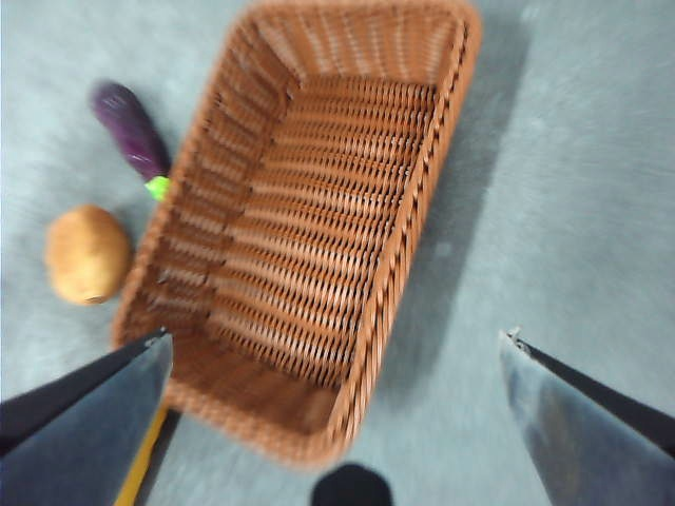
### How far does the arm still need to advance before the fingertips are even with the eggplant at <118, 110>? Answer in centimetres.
32.3 centimetres

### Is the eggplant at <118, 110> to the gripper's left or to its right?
left

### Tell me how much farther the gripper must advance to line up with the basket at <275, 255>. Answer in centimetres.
21.3 centimetres

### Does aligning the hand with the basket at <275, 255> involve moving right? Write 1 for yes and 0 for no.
0

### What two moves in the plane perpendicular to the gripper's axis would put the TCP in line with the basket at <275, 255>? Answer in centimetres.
left by 5.1 centimetres and down by 5.8 centimetres

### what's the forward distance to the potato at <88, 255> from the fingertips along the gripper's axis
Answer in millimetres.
229 millimetres

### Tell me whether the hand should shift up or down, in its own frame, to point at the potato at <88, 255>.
down

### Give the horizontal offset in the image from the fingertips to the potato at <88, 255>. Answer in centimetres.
left by 19.9 centimetres

